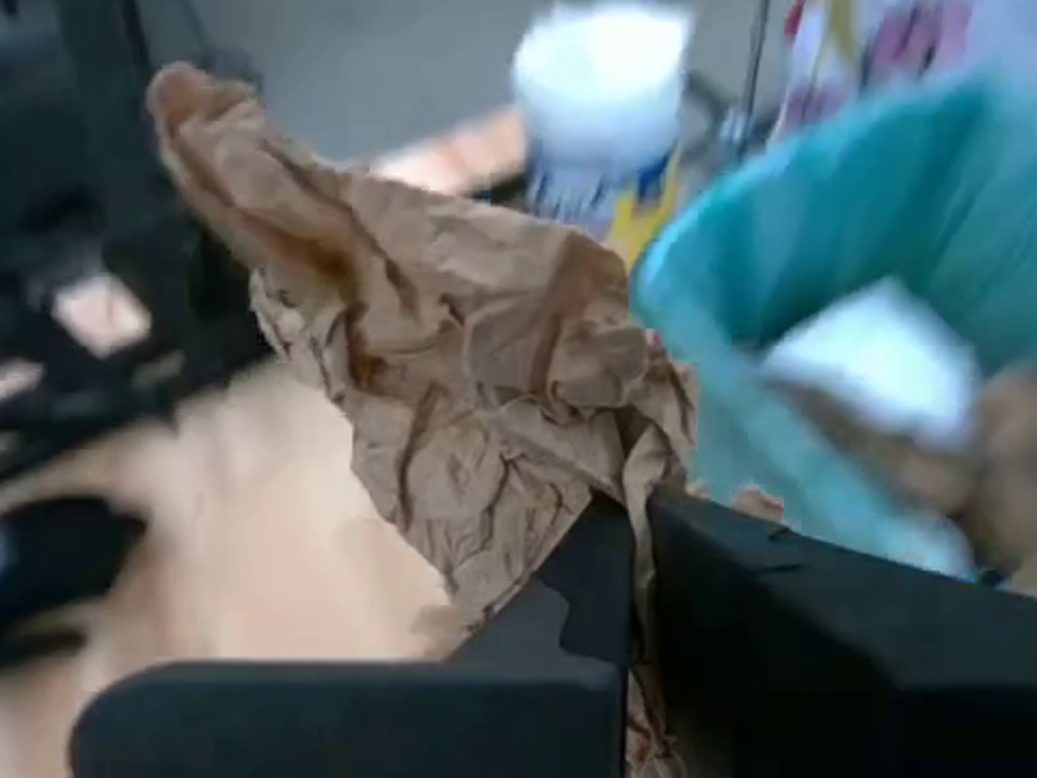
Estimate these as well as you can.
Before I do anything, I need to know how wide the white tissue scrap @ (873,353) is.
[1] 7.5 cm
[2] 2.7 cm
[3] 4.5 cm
1
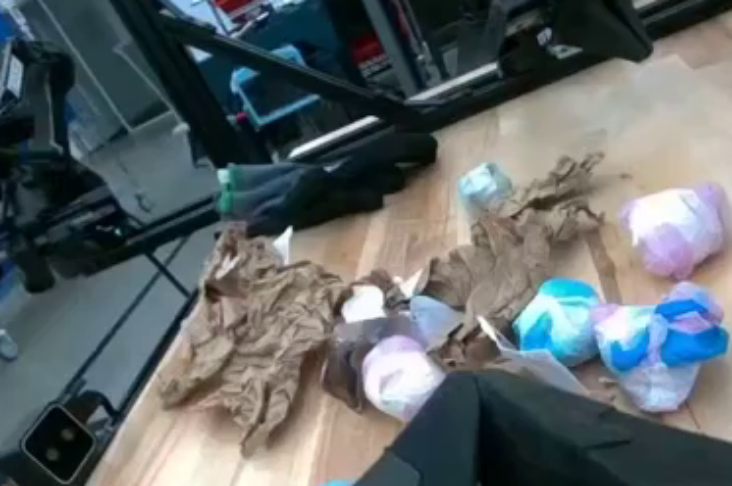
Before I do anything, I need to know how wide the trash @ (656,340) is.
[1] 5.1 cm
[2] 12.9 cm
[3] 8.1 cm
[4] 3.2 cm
1
